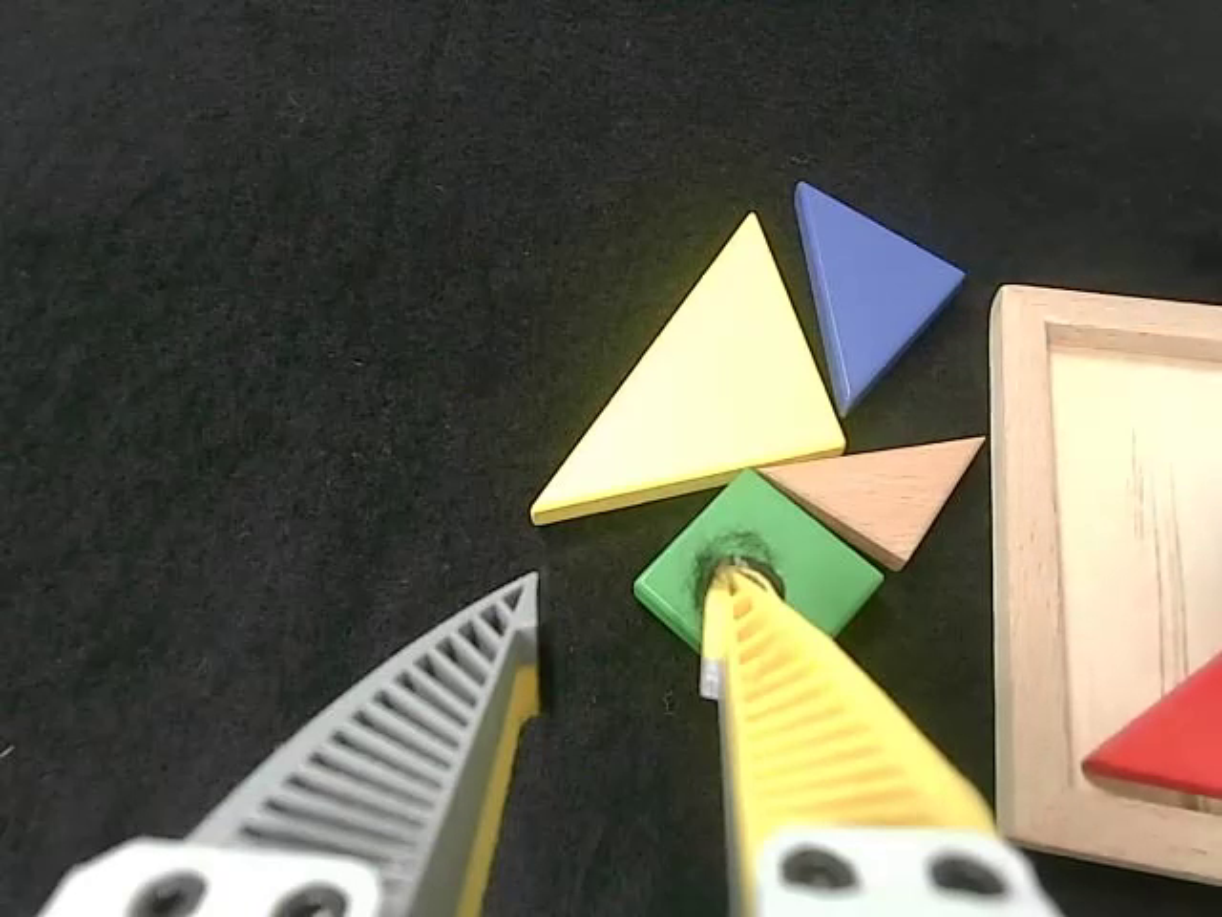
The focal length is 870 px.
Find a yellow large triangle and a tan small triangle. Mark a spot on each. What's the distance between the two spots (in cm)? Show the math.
Yellow large triangle: pixel (722, 396), depth ≈ 18.8 cm
Tan small triangle: pixel (881, 501), depth ≈ 17.7 cm
Offset across the image ≈ 3.8 cm
Depth offset = 18.8 − 17.7 = 1.1 cm
Distance = √(offset across the image² + depth offset²) = √(3.8² + 1.1²) = 4.0 cm
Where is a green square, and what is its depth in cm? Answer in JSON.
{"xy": [753, 520], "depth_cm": 17.2}
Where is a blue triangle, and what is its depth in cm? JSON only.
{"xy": [881, 287], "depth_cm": 20.0}
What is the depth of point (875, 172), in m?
0.226
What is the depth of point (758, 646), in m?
0.118
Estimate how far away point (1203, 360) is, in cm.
19.1
